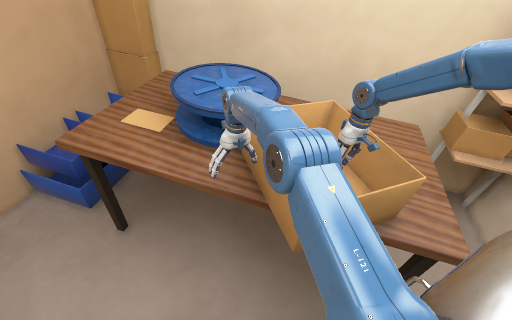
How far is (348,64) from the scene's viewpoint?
1748 millimetres

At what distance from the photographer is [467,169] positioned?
198.4cm

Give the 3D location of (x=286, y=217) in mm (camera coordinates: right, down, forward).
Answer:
(97, 183, 779)

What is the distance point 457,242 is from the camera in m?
0.87

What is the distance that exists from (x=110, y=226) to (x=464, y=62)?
73.71 inches

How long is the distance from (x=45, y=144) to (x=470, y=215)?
10.796ft

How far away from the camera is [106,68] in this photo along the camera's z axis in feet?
6.86

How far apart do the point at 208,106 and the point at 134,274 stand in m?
1.08

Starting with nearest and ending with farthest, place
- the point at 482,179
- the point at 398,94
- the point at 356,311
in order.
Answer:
the point at 356,311, the point at 398,94, the point at 482,179

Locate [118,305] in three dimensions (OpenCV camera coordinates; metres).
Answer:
(-0.719, 0.761, 1.279)

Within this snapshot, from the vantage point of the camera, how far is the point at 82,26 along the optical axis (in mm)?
1796

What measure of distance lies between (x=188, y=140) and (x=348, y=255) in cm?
100.5

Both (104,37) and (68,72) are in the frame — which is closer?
(68,72)

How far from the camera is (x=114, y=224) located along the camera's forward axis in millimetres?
1623

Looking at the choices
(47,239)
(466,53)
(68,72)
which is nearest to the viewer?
(466,53)

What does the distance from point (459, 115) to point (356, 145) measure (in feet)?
4.54

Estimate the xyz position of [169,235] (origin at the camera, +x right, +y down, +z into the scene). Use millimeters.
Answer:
(-566, 494, 1600)

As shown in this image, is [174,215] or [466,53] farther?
[174,215]

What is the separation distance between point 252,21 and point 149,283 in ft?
5.96

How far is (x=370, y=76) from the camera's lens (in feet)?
5.76

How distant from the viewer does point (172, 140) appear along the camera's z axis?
1149mm

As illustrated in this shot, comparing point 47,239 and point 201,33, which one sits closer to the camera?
point 47,239

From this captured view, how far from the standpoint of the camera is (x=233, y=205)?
182.8 centimetres
